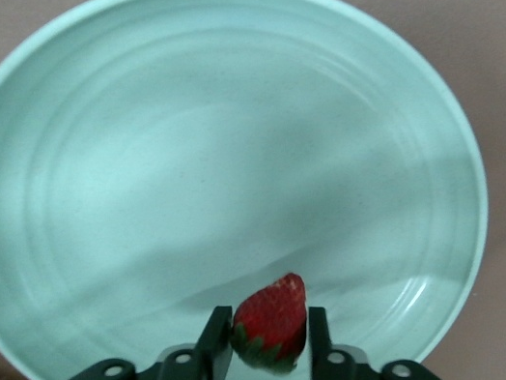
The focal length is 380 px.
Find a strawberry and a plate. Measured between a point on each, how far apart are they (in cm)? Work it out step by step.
Strawberry: at (270, 323), depth ≈ 14.0 cm
Plate: at (97, 124), depth ≈ 13.5 cm
Difference in the image plane ≈ 9.7 cm
Depth difference = 14.0 - 13.5 = 0.5 cm
Straight-line distance = sqrt(difference in the image plane^2 + depth difference^2) = sqrt(9.7^2 + 0.5^2) = 9.7 cm
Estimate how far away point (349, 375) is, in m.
0.109
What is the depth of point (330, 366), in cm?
11.3
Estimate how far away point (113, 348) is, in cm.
16.7
